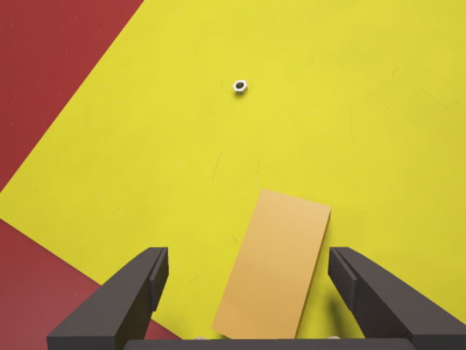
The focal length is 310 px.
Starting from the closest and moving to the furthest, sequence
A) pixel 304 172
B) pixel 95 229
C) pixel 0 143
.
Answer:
pixel 304 172 → pixel 95 229 → pixel 0 143

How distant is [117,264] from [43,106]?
0.601ft

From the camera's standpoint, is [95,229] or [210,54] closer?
[95,229]

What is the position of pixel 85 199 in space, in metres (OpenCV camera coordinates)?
(-0.110, 0.018, 0.231)

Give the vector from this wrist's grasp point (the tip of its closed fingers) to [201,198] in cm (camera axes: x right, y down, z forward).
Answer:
(-2.9, -2.5, 5.6)

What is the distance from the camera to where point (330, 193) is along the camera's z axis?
0.186m

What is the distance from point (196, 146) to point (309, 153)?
8.1 centimetres

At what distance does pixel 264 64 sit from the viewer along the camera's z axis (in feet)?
0.795

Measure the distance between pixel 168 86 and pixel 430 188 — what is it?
7.93 inches

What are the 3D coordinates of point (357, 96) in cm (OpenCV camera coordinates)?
(8.4, -5.3, 20.9)

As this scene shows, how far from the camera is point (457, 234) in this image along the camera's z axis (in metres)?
0.160

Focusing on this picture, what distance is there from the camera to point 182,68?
264 millimetres

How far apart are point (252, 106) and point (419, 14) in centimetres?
13.7

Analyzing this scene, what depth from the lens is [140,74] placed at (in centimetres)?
27.4

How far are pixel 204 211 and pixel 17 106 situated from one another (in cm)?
23.4

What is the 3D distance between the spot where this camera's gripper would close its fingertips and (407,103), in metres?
0.143

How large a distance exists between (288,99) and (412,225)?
113 millimetres

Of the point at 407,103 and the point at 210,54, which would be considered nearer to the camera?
the point at 407,103

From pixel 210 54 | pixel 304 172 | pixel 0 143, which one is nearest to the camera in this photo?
pixel 304 172

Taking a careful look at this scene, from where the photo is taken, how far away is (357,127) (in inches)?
7.86

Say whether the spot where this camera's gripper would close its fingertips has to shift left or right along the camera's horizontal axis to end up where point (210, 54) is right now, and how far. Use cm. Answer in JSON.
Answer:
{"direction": "left", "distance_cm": 2.6}

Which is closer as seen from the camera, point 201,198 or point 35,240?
point 201,198

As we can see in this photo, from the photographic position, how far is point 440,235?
6.37 inches

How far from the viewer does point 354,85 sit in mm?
213

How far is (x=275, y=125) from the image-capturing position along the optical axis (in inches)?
8.51

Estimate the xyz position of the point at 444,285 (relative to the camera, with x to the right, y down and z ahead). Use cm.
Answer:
(10.4, 5.4, 15.2)
